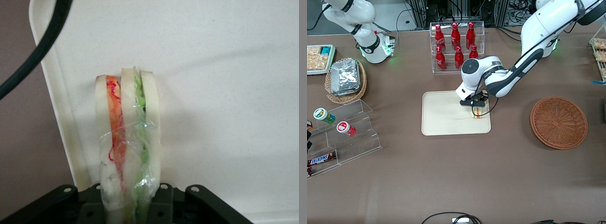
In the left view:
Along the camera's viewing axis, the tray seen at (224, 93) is 16.2 centimeters out.
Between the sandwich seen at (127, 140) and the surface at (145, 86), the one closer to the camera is the sandwich seen at (127, 140).
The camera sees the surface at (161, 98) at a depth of 16.9 centimeters.
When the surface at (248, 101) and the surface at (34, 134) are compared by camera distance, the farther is the surface at (34, 134).
